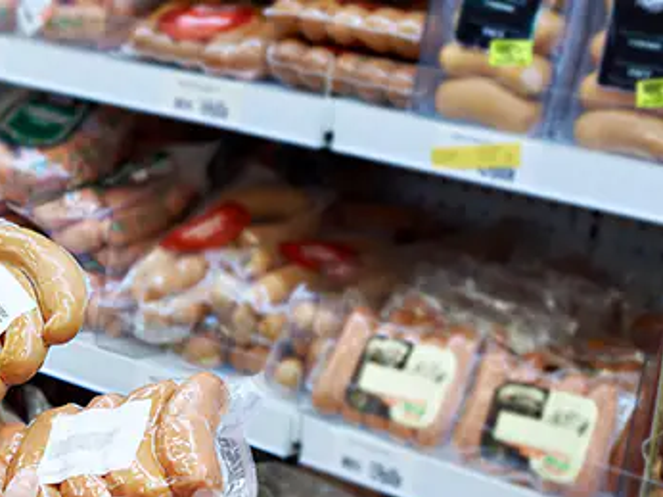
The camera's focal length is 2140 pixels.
Between the yellow price tag near column 478, row 156 and the vacuum-sealed sausage package near column 129, row 465, the distance is 0.51 m.
A string stretched from the spot at pixel column 441, row 474 to the spot at pixel column 570, row 309 would measure 0.30 m.
The spot at pixel column 441, row 474 sits 1.99 m from the camera.
The distance of the spot at pixel column 288, row 20 from the spot at pixel column 271, row 350 is about 0.33 m.
